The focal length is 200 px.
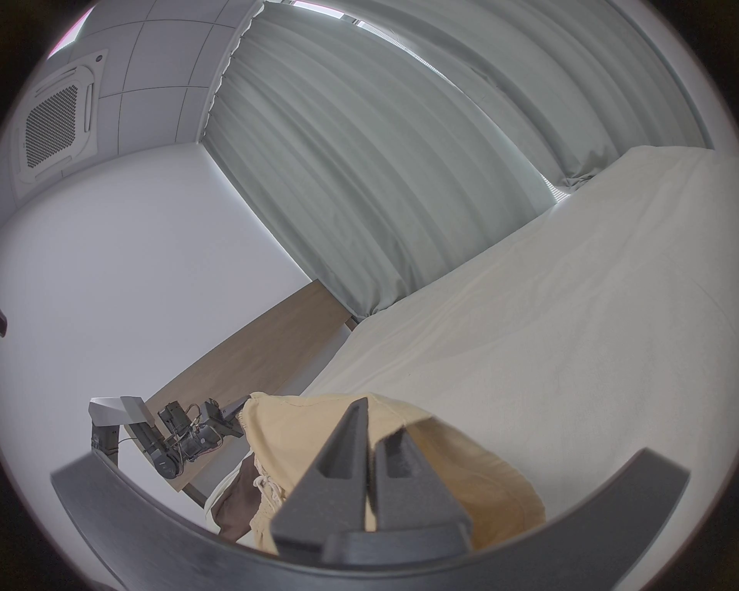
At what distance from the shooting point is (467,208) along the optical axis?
33.77 inches

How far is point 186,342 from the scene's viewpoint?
0.85 meters

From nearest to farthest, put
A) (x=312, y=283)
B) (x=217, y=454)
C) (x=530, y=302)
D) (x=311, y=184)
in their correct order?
(x=530, y=302) → (x=217, y=454) → (x=311, y=184) → (x=312, y=283)

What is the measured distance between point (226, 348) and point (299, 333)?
43.9 centimetres

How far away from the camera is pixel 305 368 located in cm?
113.3

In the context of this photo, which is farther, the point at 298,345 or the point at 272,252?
the point at 272,252

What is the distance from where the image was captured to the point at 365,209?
1.11 metres

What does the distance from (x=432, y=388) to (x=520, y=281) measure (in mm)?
362

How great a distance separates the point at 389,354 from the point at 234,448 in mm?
857

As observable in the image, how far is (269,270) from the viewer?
137.5cm

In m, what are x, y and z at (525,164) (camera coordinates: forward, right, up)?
(0.629, 0.679, 0.572)

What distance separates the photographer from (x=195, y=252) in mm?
1073

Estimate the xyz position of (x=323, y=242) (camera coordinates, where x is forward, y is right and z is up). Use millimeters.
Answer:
(1338, -319, 375)

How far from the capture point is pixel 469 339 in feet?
1.41

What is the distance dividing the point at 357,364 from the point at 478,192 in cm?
94.6

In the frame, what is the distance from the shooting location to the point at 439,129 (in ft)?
2.35

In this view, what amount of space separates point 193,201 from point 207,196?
0.14 m

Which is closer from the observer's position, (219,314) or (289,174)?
(219,314)

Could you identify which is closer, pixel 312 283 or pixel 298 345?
pixel 298 345

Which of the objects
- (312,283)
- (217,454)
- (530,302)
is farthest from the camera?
(312,283)

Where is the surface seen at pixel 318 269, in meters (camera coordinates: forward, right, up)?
(1.458, -0.378, 0.203)

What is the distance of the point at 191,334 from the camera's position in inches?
34.61

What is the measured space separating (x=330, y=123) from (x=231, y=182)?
112.0 cm
